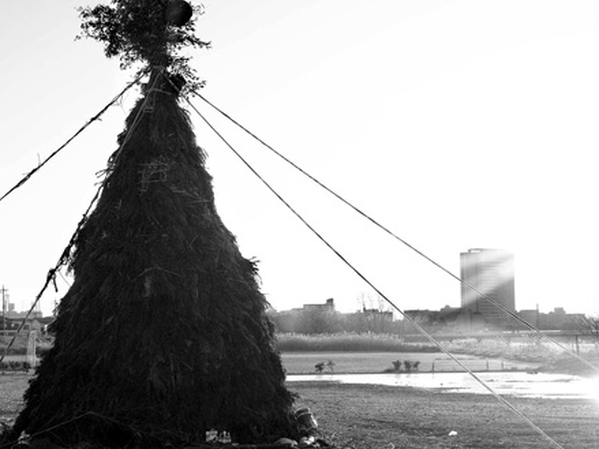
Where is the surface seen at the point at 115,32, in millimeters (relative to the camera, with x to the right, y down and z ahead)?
(-3026, -3160, 15860)

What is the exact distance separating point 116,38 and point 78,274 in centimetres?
399

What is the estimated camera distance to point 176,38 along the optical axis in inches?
626

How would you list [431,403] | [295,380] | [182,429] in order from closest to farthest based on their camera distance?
1. [182,429]
2. [431,403]
3. [295,380]

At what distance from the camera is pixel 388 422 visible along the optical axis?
67.1 feet

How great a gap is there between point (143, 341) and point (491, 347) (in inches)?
2403

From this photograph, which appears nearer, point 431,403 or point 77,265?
point 77,265

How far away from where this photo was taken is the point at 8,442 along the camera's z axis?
14016 millimetres

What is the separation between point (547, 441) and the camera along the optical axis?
660 inches

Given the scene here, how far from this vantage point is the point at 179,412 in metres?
13.9

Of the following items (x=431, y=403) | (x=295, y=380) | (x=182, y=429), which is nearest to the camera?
(x=182, y=429)

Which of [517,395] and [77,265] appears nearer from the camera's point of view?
[77,265]

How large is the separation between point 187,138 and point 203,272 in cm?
229

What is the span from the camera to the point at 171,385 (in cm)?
1388

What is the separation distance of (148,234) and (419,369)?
37697mm

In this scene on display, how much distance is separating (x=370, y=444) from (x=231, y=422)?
3.16 metres

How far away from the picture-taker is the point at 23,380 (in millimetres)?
39107

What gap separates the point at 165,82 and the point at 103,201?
2.19 m

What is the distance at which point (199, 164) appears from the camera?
15.4 m

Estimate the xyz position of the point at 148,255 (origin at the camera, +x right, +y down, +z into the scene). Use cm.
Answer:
(-224, 46, 1429)

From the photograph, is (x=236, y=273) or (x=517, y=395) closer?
(x=236, y=273)

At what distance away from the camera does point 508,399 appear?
2844cm

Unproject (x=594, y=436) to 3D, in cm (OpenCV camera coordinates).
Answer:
(538, 386, 1783)
